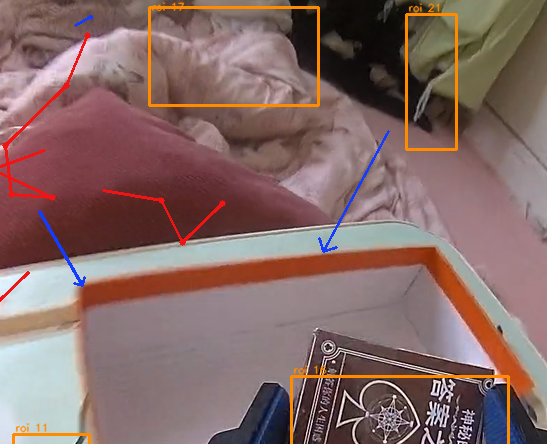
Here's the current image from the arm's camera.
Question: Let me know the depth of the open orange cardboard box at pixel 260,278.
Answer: 254 mm

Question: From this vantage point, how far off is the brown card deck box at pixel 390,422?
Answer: 97 mm

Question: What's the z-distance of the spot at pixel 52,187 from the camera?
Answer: 310 mm

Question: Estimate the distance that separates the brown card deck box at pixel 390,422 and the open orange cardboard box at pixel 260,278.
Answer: 162 mm

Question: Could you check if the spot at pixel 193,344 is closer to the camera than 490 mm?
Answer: Yes

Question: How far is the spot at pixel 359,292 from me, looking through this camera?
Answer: 298 mm

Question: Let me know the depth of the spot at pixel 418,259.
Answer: 297 mm

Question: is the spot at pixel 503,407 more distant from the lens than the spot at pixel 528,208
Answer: No

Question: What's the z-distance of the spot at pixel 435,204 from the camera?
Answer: 769 mm

